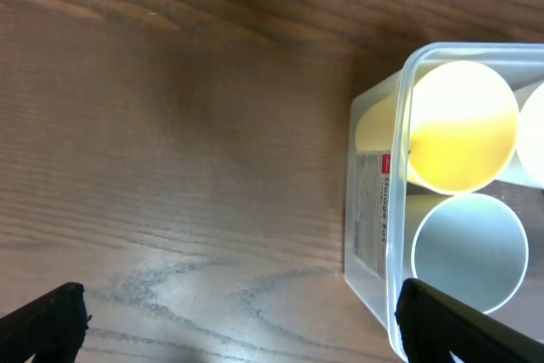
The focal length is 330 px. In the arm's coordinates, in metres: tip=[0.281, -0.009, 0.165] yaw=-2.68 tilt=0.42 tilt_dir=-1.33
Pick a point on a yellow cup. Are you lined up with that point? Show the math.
Yellow cup: at (464, 104)
Spot straight below the gripper: (212, 213)
Offset right in the picture: about 0.162 m
Offset up in the picture: about 0.081 m
Picture right, in the arm's axes = (cos(yaw), sin(yaw)) = (cos(-2.68), sin(-2.68)) = (-0.895, -0.445)
Picture up, in the arm's axes = (-sin(yaw), cos(yaw)) = (0.445, -0.895)
Move = offset right * picture right + offset up * picture up = 0.162 * (-0.895, -0.445) + 0.081 * (0.445, -0.895) = (-0.109, -0.145) m
Target = tip + move = (0.281, -0.009) + (-0.109, -0.145) = (0.172, -0.154) m
Length of the move = sqrt((-0.109)^2 + (-0.145)^2) = 0.181 m
Lined up (within 0.02 m)? 0.181 >= 0.02, so no
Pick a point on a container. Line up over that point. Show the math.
Container: at (379, 188)
Spot straight below the gripper: (212, 213)
Offset right in the picture: about 0.102 m
Offset up in the picture: about 0.026 m
Picture right, in the arm's axes = (cos(yaw), sin(yaw)) = (cos(-2.68), sin(-2.68)) = (-0.895, -0.445)
Picture up, in the arm's axes = (-sin(yaw), cos(yaw)) = (0.445, -0.895)
Move = offset right * picture right + offset up * picture up = 0.102 * (-0.895, -0.445) + 0.026 * (0.445, -0.895) = (-0.080, -0.069) m
Target = tip + move = (0.281, -0.009) + (-0.080, -0.069) = (0.201, -0.078) m
Length of the move = sqrt((-0.080)^2 + (-0.069)^2) = 0.106 m
Already lined up (within 0.02 m)? 0.106 >= 0.02, so no
